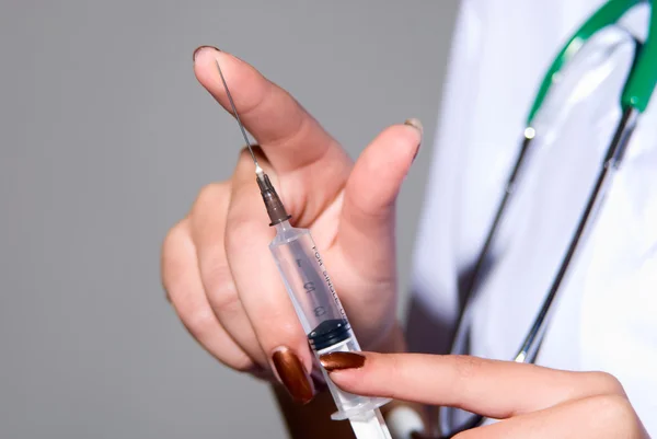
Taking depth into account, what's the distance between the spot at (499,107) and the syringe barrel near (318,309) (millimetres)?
191mm.
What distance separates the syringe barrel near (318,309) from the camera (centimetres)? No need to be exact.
32cm.
